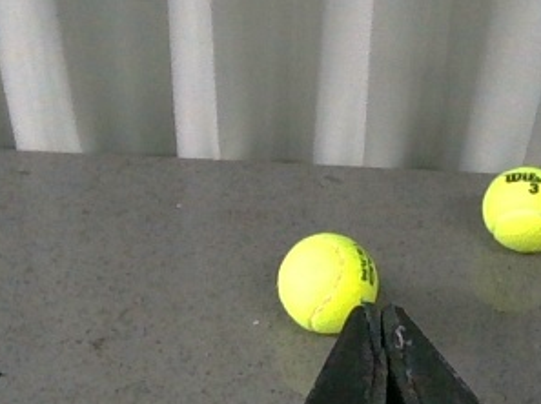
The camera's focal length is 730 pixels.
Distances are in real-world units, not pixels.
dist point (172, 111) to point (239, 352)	28.5 cm
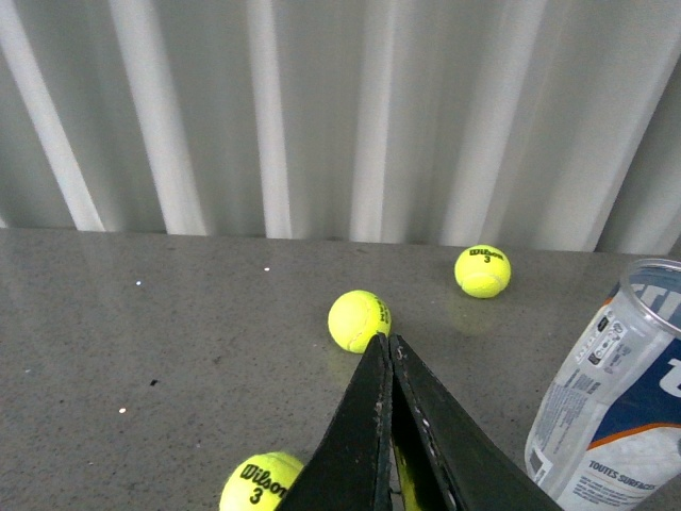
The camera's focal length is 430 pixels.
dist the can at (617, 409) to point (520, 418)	16.5 cm
